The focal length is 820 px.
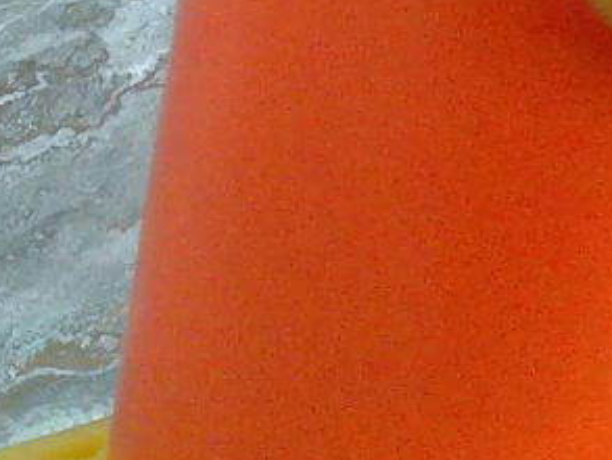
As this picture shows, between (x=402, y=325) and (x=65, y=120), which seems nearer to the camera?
(x=402, y=325)

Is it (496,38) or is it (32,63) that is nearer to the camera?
(496,38)

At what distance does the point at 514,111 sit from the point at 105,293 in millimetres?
257

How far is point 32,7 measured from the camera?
1.128 feet

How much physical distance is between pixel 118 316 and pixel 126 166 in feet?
0.20

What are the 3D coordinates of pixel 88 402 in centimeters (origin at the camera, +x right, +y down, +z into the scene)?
(-6.6, 5.2, 26.7)

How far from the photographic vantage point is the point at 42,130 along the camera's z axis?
314 millimetres

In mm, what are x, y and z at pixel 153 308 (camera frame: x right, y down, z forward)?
(-10, 5, 55)

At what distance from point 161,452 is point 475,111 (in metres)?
0.03

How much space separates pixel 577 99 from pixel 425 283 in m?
0.01

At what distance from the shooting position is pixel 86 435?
0.08 metres

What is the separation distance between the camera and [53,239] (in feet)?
0.96

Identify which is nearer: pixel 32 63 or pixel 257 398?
pixel 257 398

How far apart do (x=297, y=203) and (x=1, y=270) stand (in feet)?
0.84

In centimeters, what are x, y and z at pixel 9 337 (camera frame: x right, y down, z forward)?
(-9.2, 3.3, 27.4)

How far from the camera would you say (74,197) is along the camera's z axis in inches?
11.89

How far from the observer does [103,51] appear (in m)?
0.34

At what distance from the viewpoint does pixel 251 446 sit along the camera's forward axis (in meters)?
0.05

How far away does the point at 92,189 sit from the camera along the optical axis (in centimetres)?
30.5

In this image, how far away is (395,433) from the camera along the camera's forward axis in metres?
0.05

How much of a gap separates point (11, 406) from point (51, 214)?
0.07m
